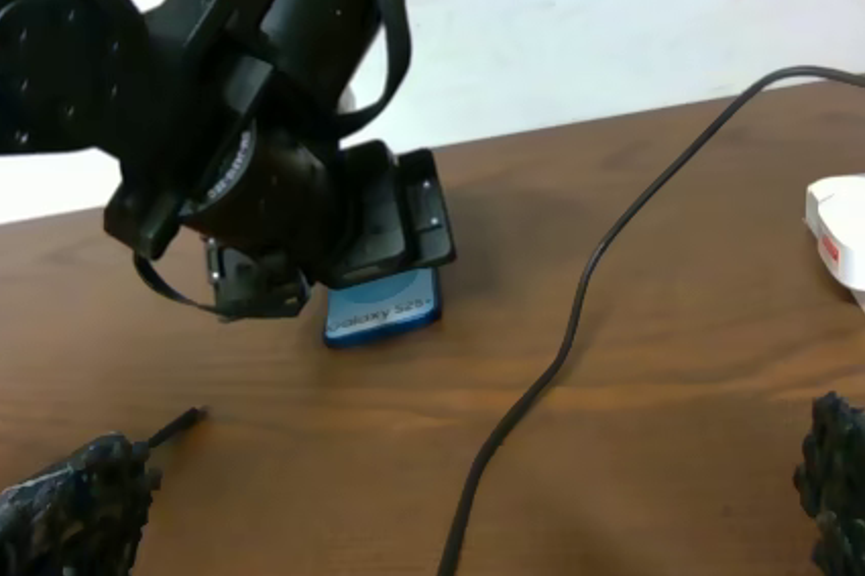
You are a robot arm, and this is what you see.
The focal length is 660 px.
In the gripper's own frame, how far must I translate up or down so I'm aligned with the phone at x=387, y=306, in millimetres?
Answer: 132 mm down
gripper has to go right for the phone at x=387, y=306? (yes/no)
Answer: no
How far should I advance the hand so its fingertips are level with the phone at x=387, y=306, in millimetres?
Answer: 274 mm
